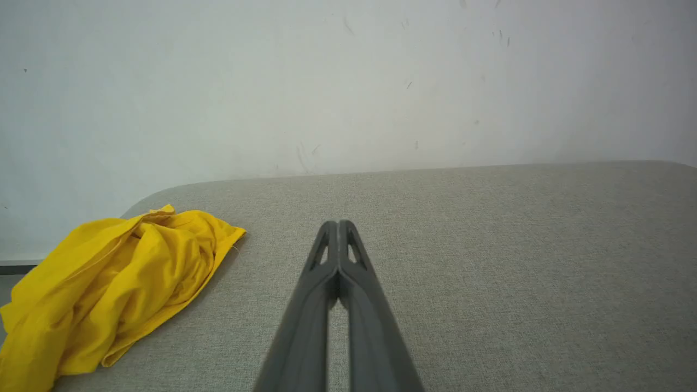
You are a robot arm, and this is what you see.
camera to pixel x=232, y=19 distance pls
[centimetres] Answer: Depth: 45.9 cm.
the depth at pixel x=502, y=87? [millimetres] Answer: Depth: 537 mm.
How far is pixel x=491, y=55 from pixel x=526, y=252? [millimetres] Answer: About 401 mm apart.
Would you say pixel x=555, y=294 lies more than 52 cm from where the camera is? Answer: No.
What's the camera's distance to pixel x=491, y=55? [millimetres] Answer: Pixel x=491, y=55 sits about 502 mm away.
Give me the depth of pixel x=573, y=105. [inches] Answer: 22.1 in.
